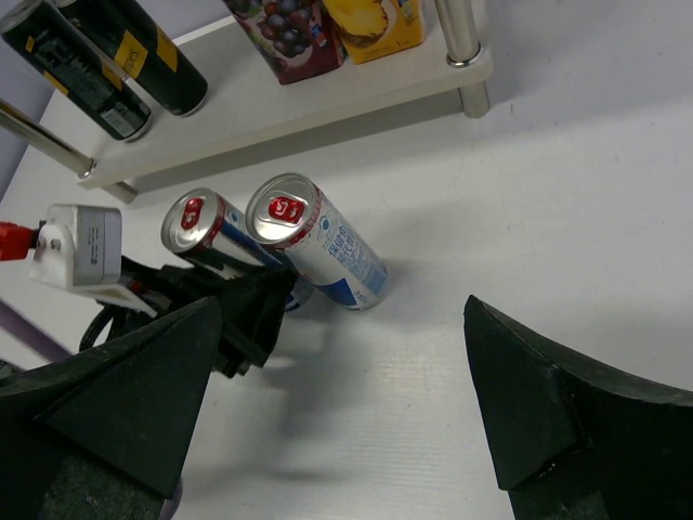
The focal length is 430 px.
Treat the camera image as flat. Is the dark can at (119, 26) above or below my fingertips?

Above.

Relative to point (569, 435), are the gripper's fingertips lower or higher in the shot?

Higher.

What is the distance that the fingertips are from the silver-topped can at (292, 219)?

12.1 cm.

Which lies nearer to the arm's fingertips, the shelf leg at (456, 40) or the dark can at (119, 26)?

The shelf leg.

